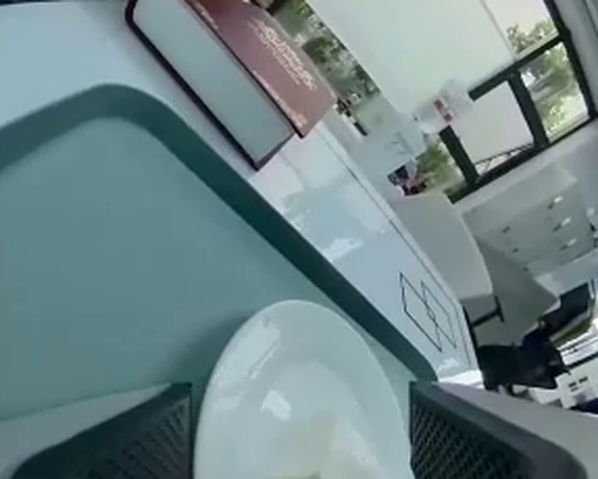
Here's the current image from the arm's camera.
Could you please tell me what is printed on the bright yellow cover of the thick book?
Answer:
The cover is dark red, with pale lettering.
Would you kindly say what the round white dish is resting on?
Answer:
The white dish is on a teal tray.
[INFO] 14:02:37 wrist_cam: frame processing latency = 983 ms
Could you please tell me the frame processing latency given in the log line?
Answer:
983 ms
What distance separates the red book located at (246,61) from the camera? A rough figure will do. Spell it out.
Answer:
Twenty centimetres
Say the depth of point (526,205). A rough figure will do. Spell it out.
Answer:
Two hundred forty-three centimetres
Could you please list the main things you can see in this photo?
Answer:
A tray, a white plate, a book, a table, windows and gripper fingers.
